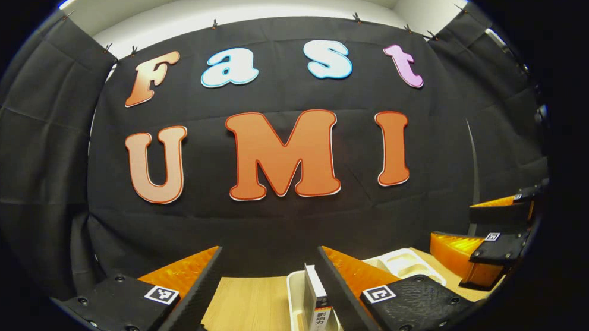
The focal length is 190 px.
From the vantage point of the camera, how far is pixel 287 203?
621mm

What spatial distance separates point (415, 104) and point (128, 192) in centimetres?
131.8

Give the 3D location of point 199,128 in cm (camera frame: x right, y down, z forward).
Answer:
(-32.5, -14.6, 58.6)

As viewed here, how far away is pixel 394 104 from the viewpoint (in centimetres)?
65.8

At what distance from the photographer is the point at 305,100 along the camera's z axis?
0.614 metres

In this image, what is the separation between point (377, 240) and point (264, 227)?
46.8 centimetres

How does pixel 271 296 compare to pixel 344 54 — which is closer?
pixel 271 296

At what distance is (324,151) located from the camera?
62.2cm

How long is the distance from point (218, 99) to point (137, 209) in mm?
620

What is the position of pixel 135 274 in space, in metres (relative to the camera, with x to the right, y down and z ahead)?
(-0.781, 0.665, 0.557)

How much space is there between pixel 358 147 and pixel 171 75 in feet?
2.677

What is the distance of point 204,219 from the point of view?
595 millimetres

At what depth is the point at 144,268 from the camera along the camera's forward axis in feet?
1.887

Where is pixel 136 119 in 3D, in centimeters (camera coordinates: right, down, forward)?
(-65.7, -22.3, 57.8)

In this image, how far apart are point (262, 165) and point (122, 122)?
0.699 meters

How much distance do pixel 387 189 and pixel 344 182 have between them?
0.189 metres

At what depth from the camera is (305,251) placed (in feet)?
2.133

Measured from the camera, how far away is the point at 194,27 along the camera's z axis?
64.3 cm

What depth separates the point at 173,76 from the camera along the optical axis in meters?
0.593
